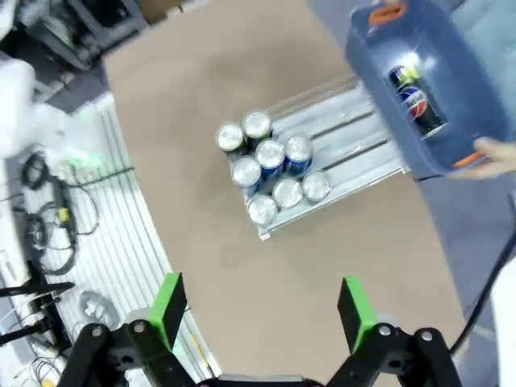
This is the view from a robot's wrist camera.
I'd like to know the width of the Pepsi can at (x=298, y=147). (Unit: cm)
4.7
